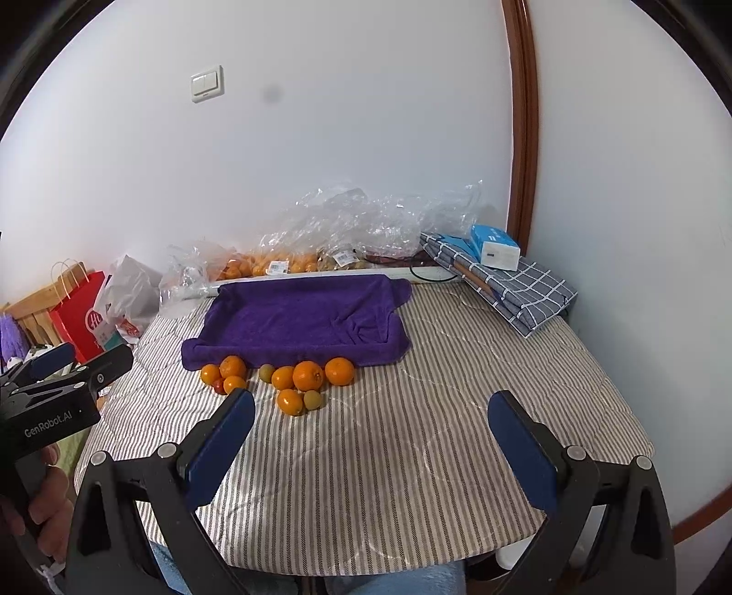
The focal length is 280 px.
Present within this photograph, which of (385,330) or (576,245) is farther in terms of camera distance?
(576,245)

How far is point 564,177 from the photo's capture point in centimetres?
48.2

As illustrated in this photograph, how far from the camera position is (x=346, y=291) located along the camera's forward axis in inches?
21.72

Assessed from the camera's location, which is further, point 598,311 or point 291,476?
point 598,311

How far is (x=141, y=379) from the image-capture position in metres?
0.375

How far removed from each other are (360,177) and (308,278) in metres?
0.288

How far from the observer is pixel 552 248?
1.916 feet

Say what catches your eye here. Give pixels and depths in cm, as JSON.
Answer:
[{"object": "grey striped quilt", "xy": [389, 480], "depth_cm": 26.3}]

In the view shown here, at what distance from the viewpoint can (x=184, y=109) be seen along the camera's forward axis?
1.484 ft

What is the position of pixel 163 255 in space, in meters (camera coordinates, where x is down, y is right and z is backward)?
(-0.167, -0.622, -0.665)

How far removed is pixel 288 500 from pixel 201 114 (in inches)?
31.45

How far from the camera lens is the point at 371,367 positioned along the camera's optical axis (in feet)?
1.329

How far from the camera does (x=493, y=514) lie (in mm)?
215

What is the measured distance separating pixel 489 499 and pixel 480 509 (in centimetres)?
1.5

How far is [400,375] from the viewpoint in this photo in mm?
390

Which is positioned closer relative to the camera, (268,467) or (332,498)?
(332,498)

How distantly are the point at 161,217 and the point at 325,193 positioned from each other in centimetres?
48.5

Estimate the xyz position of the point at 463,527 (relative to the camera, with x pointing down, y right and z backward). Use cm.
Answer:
(21.5, 9.1, -20.9)
